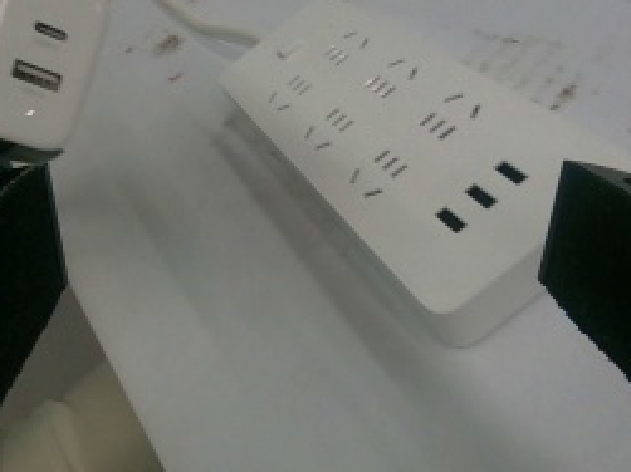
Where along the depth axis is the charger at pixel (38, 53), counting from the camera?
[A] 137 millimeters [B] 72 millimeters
[A]
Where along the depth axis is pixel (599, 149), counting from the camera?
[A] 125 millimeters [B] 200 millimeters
[B]
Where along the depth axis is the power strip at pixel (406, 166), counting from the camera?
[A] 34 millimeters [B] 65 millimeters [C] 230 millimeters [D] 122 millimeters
[C]
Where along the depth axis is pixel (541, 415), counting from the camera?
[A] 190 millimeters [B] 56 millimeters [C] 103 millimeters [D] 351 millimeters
[A]
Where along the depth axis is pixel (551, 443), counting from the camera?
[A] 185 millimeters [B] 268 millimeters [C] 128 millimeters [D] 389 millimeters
[A]
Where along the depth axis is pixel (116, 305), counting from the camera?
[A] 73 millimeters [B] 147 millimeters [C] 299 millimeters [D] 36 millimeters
[C]
